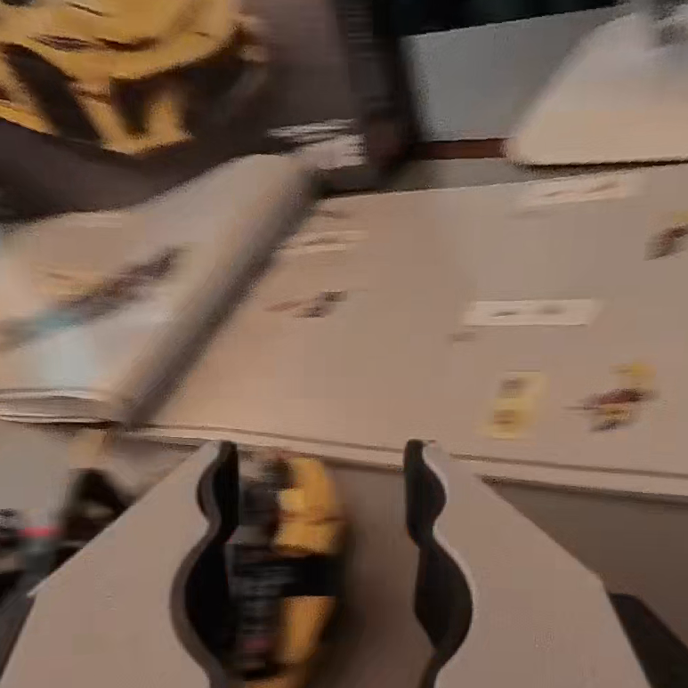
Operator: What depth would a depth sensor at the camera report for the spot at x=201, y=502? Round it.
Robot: 11 centimetres.
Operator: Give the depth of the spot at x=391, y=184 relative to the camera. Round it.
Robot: 45 centimetres.
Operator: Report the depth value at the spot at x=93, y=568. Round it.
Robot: 9 centimetres.
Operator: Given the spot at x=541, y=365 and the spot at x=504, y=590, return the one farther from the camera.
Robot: The spot at x=541, y=365.
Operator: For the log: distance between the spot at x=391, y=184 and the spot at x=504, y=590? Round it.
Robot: 38 centimetres.
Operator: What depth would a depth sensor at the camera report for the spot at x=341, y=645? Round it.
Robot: 21 centimetres.
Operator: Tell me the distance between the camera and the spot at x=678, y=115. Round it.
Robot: 40 centimetres.
